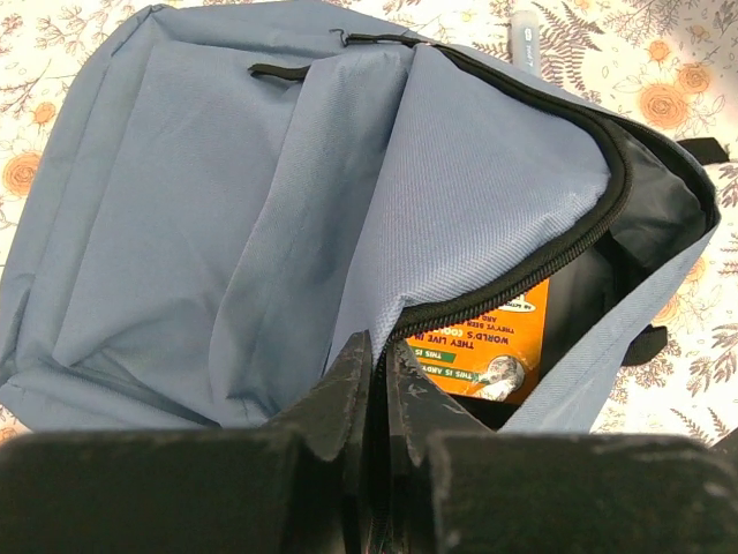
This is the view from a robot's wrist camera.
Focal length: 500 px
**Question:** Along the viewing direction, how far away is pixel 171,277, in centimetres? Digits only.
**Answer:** 31.6

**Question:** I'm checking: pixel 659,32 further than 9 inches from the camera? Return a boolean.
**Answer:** true

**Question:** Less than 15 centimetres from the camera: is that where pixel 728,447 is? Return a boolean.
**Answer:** false

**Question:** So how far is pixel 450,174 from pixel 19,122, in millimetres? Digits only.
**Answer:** 418

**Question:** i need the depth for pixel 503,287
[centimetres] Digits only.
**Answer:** 14.6

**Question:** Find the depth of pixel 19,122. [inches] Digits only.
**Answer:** 16.7

